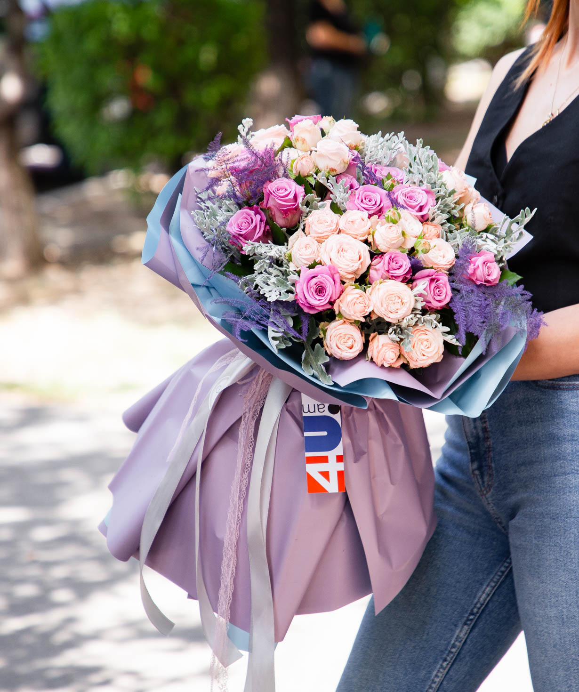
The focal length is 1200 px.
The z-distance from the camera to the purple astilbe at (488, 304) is 4.4 ft.
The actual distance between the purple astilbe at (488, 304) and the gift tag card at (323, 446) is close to 0.8 ft.
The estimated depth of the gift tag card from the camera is 4.6 ft.
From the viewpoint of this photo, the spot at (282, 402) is 4.7 ft away.
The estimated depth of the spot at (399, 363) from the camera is 4.4 ft.
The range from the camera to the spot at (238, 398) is 4.8 ft.
